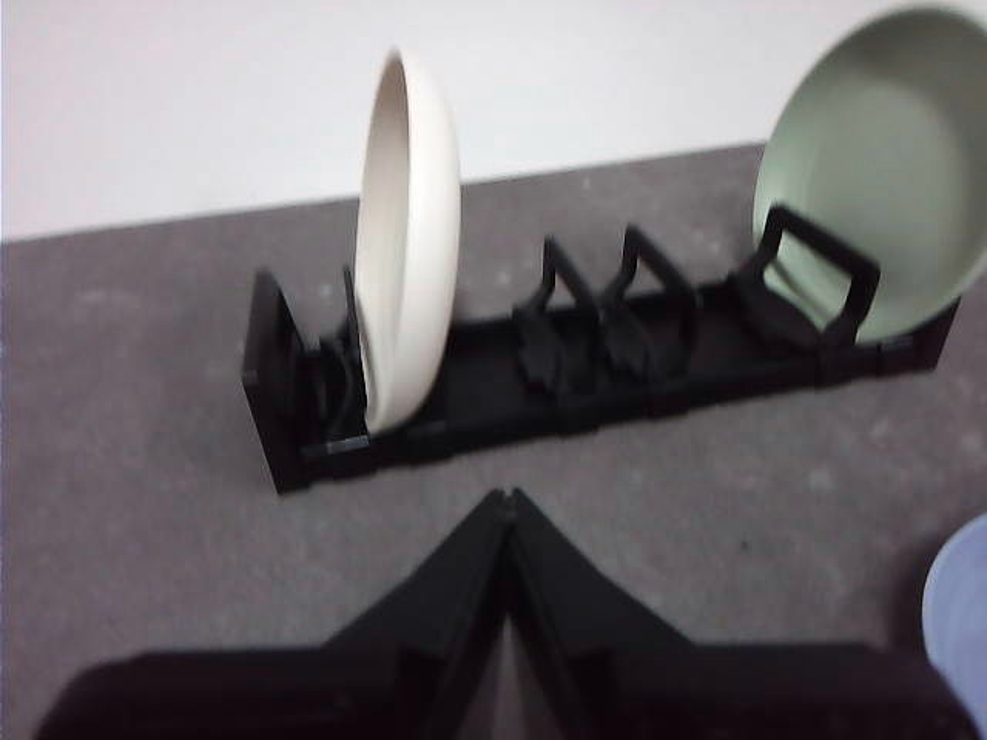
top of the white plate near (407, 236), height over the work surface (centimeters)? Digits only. 19.3
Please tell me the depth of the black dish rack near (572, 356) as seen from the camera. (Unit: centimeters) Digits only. 43.1
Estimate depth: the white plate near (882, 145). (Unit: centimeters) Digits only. 43.4
